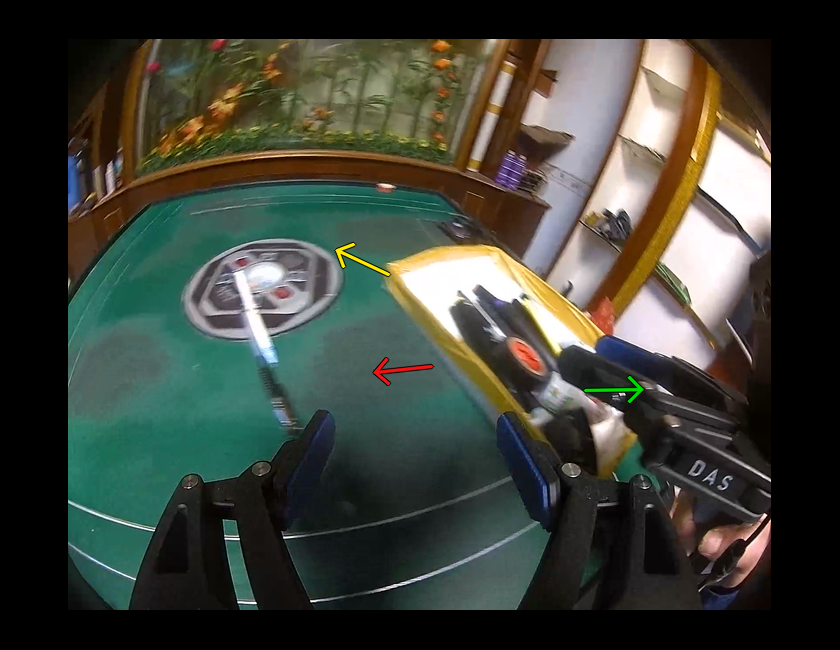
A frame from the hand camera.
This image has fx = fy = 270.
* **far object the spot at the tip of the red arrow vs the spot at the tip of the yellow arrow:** spot at the tip of the yellow arrow
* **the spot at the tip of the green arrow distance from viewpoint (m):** 0.079
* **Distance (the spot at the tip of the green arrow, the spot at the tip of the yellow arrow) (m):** 0.354
